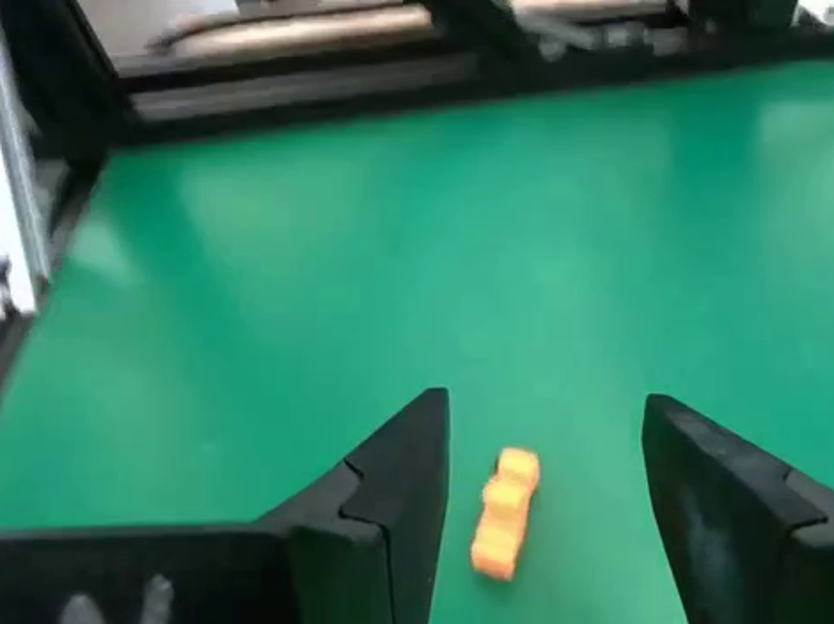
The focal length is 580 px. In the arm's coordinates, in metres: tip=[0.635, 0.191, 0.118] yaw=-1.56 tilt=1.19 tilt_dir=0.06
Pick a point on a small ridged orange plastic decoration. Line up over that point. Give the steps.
Small ridged orange plastic decoration: pixel (510, 488)
Going straight down, the gripper lands at: (558, 576)
Error right in the image ≈ -0.011 m
Error up in the image ≈ 0.018 m
Image right, in the arm's axes = (cos(yaw), sin(yaw)) = (cos(-1.56), sin(-1.56)) = (0.011, -1.000)
Image up, in the arm's axes = (-sin(yaw), cos(yaw)) = (1.000, 0.011)
Move = error right · image right + error up · image up = -0.011 · (0.011, -1.000) + 0.018 · (1.000, 0.011) = (0.018, 0.011) m
Goal = tip + move = (0.635, 0.191) + (0.018, 0.011) = (0.653, 0.202) m
Distance to move = √(0.018² + 0.011²) = 0.021 m
Already lined up (within 0.02 m)? 0.021 ≥ 0.02, so no
